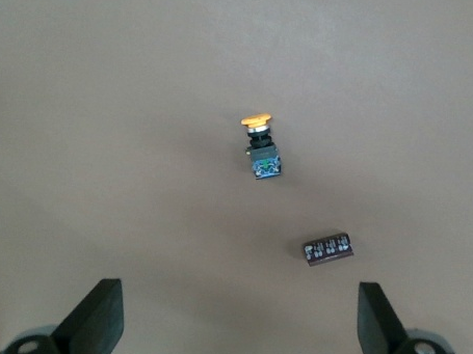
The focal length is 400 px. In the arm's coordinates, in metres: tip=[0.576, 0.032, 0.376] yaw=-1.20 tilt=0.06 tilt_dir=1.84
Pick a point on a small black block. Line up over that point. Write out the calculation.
Small black block: at (329, 249)
Where the gripper would land: (276, 161)
Offset right in the picture ~ 0.067 m
Offset up in the picture ~ -0.119 m
Picture right, in the arm's axes = (cos(yaw), sin(yaw)) = (cos(-1.20), sin(-1.20)) = (0.362, -0.932)
Picture up, in the arm's axes = (-sin(yaw), cos(yaw)) = (0.932, 0.362)
Move = offset right * picture right + offset up * picture up = 0.067 * (0.362, -0.932) + (-0.119) * (0.932, 0.362) = (-0.087, -0.106) m
New position = tip + move = (0.576, 0.032) + (-0.087, -0.106) = (0.489, -0.074) m
Length of the move = sqrt((-0.087)**2 + (-0.106)**2) = 0.137 m
Already lined up (within 0.02 m)? 0.137 >= 0.02, so no
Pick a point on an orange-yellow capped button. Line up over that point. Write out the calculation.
Orange-yellow capped button: at (260, 145)
Where the gripper would land: (276, 161)
Offset right in the picture ~ -0.021 m
Offset up in the picture ~ 0.020 m
Picture right, in the arm's axes = (cos(yaw), sin(yaw)) = (cos(-1.20), sin(-1.20)) = (0.362, -0.932)
Picture up, in the arm's axes = (-sin(yaw), cos(yaw)) = (0.932, 0.362)
Move = offset right * picture right + offset up * picture up = -0.021 * (0.362, -0.932) + 0.020 * (0.932, 0.362) = (0.011, 0.027) m
New position = tip + move = (0.576, 0.032) + (0.011, 0.027) = (0.587, 0.059) m
Length of the move = sqrt(0.011**2 + 0.027**2) = 0.029 m
Already lined up (within 0.02 m)? 0.029 >= 0.02, so no
